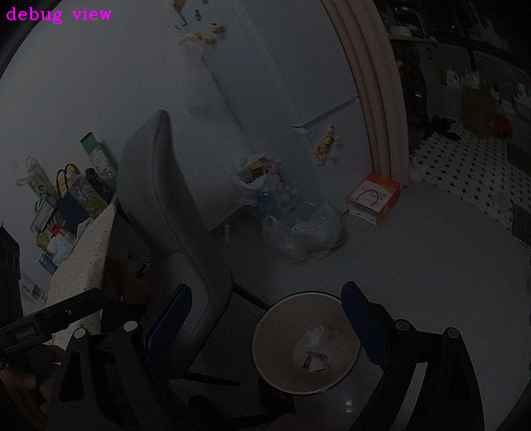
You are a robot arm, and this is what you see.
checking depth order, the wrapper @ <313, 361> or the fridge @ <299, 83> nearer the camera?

the wrapper

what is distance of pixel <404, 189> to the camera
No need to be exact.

101 cm

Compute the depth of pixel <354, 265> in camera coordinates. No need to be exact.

86 cm

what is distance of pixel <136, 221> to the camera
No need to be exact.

66 cm

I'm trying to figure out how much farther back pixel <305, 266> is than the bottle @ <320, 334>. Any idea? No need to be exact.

43 cm

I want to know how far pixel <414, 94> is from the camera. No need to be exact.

93 cm

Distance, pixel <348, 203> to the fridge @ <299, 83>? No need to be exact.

68 cm

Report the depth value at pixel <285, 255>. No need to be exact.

97 cm

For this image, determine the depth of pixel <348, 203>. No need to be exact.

104 cm

